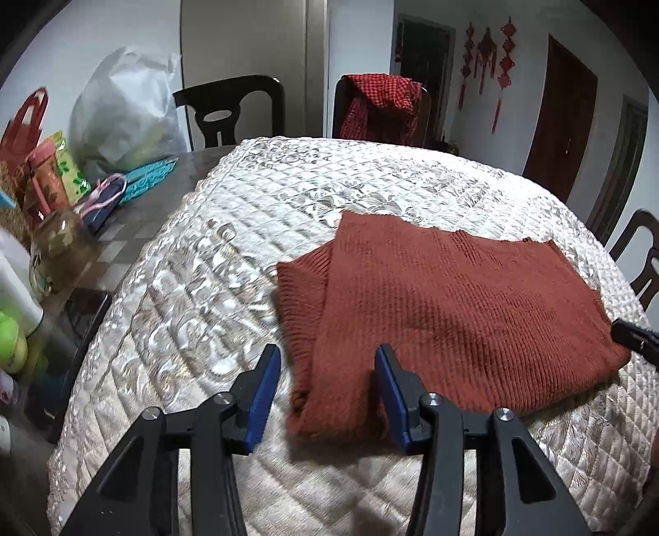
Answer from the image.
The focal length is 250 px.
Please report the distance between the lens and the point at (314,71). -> 731 mm.
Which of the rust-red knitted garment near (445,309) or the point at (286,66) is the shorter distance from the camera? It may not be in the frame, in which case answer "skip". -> The rust-red knitted garment near (445,309).
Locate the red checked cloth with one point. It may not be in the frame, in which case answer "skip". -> (383,103)
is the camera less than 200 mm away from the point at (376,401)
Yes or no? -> Yes.
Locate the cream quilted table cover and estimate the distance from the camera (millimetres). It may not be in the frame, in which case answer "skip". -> (198,297), 187 mm
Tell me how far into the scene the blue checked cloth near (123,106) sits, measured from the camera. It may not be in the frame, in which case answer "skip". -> skip
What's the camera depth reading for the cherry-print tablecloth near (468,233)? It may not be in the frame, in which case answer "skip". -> skip
